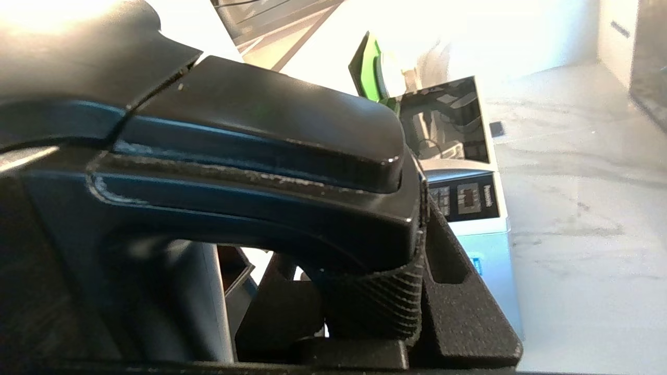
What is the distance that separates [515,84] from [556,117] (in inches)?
12.34

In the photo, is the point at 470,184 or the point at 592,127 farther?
the point at 592,127

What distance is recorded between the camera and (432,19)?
130.1cm

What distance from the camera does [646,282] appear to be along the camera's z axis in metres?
0.623

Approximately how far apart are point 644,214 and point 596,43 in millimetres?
800

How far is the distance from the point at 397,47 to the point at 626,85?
2.587 ft

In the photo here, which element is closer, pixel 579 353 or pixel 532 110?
pixel 579 353

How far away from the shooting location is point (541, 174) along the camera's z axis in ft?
3.049

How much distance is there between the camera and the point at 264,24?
1279 mm

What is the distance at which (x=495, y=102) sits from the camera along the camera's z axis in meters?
1.300

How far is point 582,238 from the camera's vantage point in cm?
73.9

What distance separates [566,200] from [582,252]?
0.164 meters

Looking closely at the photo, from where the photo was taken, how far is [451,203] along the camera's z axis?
0.516 metres

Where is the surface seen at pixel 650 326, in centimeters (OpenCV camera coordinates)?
(53.8, 23.5, 57.1)

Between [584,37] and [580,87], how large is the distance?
0.208 metres

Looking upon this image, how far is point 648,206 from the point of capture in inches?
28.71

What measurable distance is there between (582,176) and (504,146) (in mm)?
265

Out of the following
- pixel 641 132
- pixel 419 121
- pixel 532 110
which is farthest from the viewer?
pixel 532 110

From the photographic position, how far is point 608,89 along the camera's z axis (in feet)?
3.545

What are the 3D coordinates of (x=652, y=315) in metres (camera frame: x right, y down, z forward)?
(0.551, 0.221, 0.581)

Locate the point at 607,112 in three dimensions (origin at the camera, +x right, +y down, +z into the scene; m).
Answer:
(0.816, -0.229, 1.000)

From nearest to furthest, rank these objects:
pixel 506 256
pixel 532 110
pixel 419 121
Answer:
1. pixel 506 256
2. pixel 419 121
3. pixel 532 110

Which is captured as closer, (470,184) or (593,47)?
(470,184)
